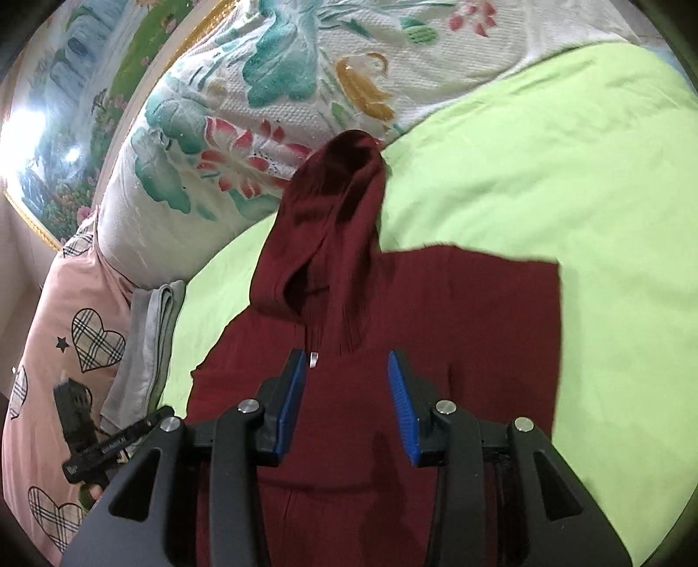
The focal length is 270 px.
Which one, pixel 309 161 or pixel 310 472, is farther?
pixel 309 161

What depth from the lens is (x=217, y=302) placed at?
49.0cm

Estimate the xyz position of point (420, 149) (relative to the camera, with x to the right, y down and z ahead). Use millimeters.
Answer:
(108, -195, 332)

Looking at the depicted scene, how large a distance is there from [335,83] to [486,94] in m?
0.24

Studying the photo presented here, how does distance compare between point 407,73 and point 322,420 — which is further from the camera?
point 407,73

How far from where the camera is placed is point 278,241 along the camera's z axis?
39.1cm

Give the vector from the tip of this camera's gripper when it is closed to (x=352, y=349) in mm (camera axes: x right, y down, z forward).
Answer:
(8, 25, 135)

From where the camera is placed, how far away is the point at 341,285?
0.30m

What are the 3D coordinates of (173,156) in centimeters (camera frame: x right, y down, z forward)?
(-32.0, -24.7, 38.5)

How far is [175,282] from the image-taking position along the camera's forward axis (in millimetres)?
629

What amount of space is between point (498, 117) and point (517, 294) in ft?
0.84

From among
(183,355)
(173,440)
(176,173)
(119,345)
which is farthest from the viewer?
(119,345)

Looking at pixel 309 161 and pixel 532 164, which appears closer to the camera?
pixel 532 164

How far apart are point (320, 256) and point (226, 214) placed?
285mm

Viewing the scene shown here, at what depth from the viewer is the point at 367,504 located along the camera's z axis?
6.15 inches

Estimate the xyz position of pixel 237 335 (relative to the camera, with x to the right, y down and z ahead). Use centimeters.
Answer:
(-16.3, 7.4, 38.4)

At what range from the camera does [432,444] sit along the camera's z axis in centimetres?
6.6

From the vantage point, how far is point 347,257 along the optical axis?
306 mm

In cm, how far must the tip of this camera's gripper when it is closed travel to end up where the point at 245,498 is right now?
8.9

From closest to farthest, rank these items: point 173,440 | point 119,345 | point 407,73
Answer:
point 173,440 → point 407,73 → point 119,345

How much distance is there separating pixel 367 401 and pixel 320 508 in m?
0.11

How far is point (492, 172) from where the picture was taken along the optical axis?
0.23 metres

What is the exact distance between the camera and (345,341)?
0.27 meters

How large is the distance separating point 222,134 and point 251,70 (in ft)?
0.41

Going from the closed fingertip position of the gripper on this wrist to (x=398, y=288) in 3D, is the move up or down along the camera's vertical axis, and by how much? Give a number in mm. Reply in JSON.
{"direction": "up", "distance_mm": 35}

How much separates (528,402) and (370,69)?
460 millimetres

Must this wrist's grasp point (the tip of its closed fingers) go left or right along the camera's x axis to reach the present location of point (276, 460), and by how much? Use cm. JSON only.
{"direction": "left", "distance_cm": 2.1}
